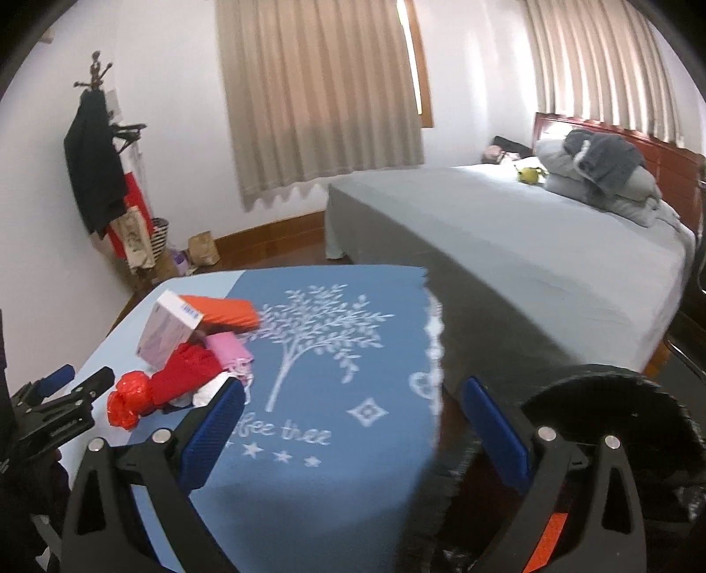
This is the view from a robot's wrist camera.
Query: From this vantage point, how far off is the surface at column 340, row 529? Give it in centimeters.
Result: Around 13.9 cm
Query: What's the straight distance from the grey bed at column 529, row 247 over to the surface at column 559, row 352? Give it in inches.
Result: Around 12.2 in
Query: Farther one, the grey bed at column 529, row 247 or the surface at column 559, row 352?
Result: The grey bed at column 529, row 247
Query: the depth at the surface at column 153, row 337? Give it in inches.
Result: Around 9.8 in
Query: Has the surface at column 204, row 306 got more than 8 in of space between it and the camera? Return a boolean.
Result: True
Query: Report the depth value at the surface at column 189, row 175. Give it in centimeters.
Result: Around 165.0 cm
